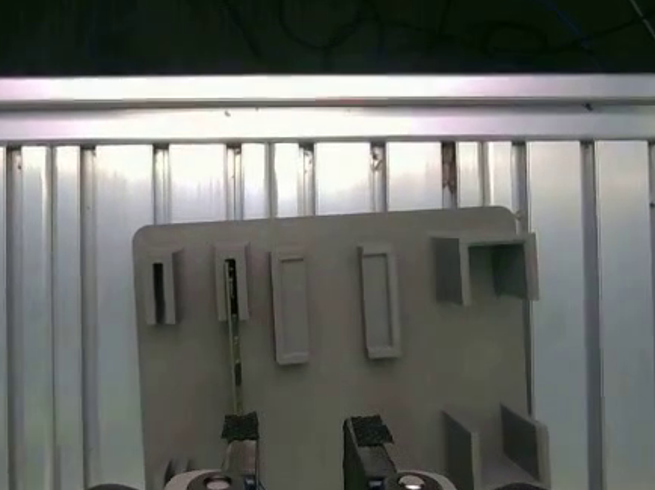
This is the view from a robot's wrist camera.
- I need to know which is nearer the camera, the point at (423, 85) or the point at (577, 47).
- That's the point at (423, 85).
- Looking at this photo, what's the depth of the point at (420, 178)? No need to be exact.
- I'd say 34cm.
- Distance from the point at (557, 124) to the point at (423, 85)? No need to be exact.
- 8cm
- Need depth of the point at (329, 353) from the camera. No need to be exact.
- 32cm.
